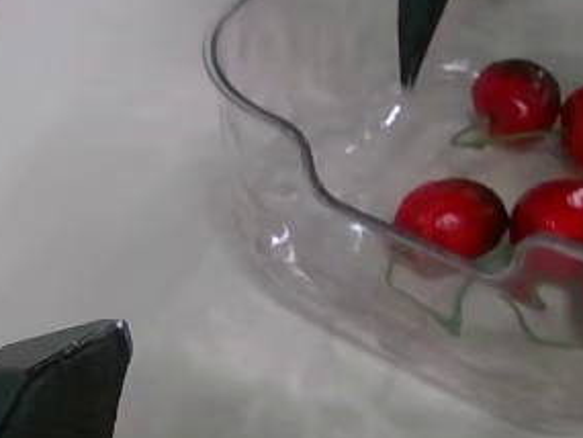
Q1. How far is the point at (500,97) from me, looking through this camera?
A1. It's 292 mm away.

Q2. Report the depth value at the point at (13,195).
A2. Maybe 286 mm.

Q3. what depth is the point at (193,406) at
A3. Roughly 220 mm from the viewpoint.

Q4. Need depth of the point at (88,391) from the camera.
A4. 87 mm or so.

